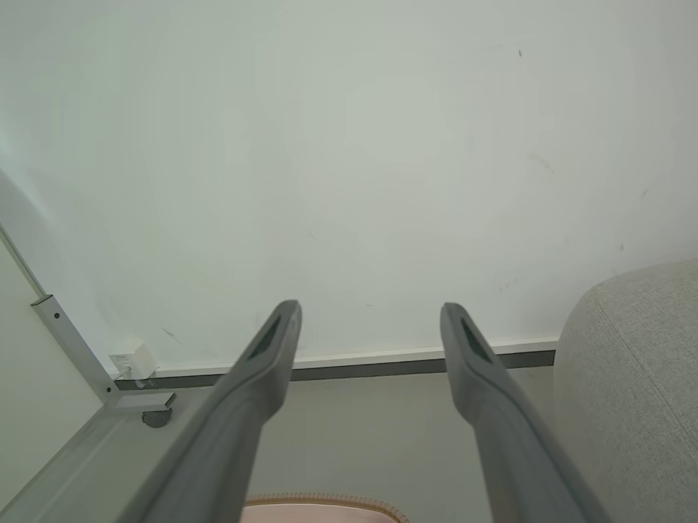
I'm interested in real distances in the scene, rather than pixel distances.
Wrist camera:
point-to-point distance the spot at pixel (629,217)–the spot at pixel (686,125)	0.15m
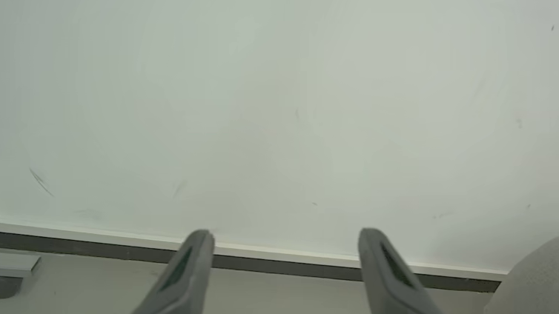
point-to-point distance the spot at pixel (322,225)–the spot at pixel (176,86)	0.40m
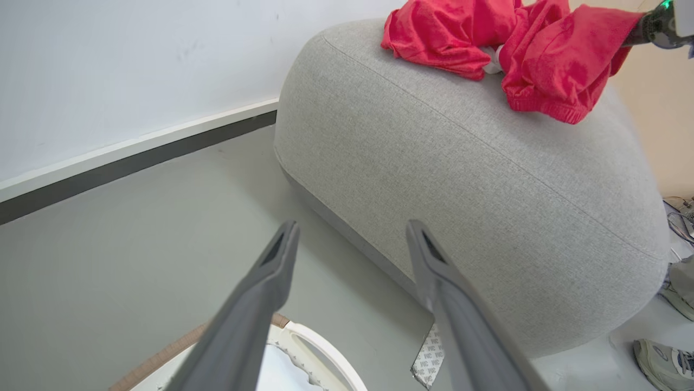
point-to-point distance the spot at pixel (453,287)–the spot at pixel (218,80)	0.60m
